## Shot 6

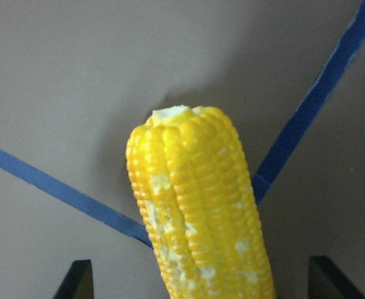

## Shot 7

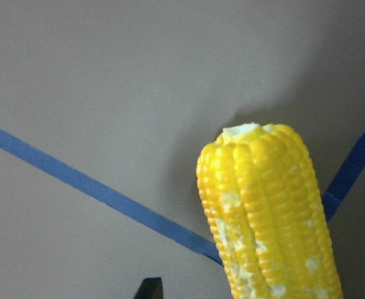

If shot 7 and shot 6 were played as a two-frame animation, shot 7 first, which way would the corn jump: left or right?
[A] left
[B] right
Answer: [A]
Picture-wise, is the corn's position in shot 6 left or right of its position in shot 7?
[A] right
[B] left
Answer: [B]
